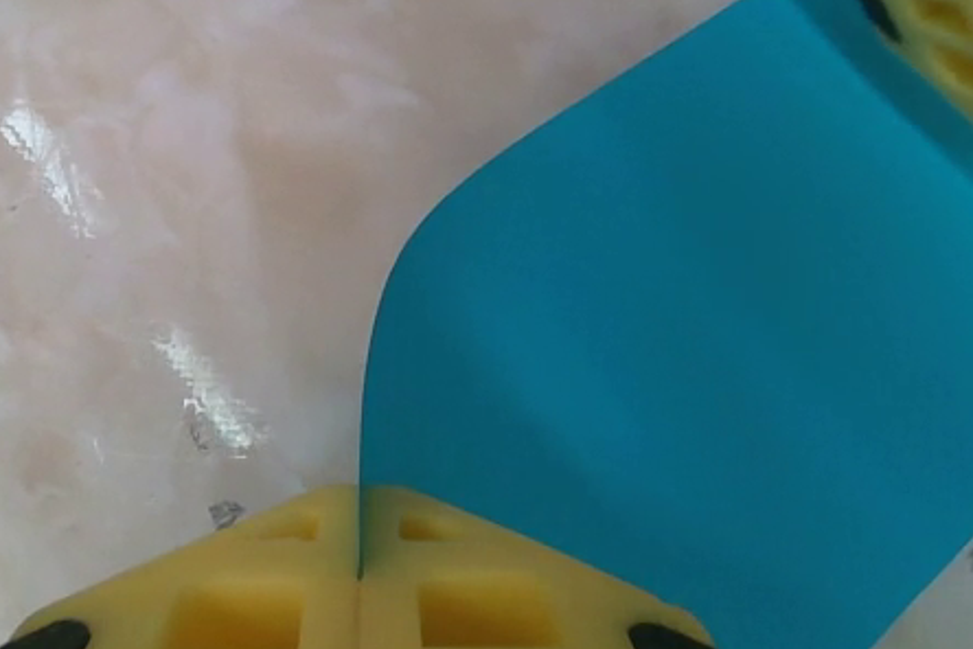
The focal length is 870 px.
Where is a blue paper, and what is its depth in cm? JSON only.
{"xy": [726, 338], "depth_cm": 14.7}
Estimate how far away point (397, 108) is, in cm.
15.9
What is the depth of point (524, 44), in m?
0.166
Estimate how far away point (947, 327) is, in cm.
14.8
